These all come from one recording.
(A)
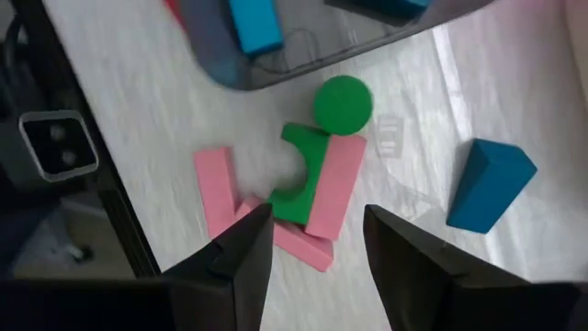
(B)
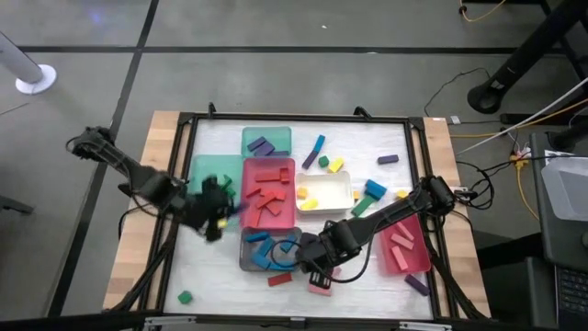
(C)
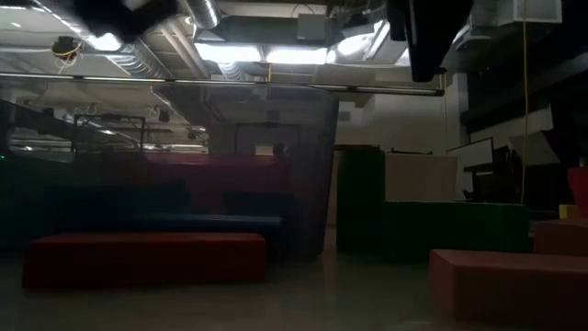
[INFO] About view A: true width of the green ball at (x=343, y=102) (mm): 28
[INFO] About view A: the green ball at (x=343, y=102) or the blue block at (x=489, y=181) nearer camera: green ball
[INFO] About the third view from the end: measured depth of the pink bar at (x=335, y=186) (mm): 202
